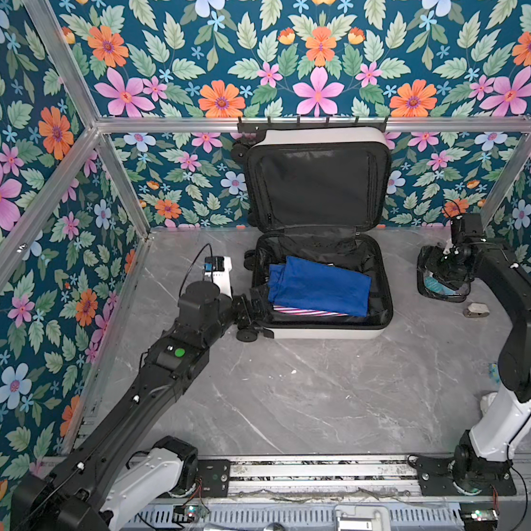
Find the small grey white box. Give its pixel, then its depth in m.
(474, 310), 0.983 m
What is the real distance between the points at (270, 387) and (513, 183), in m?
0.94
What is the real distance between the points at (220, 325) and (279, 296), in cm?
32.3
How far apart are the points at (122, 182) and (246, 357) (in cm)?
65.5
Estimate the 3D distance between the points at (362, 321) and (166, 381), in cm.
61.1
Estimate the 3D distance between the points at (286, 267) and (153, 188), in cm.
51.2
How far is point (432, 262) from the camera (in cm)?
84.9
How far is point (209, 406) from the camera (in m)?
0.85
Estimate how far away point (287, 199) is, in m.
1.00
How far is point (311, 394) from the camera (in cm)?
87.1
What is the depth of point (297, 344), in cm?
95.1
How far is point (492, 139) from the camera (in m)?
1.00
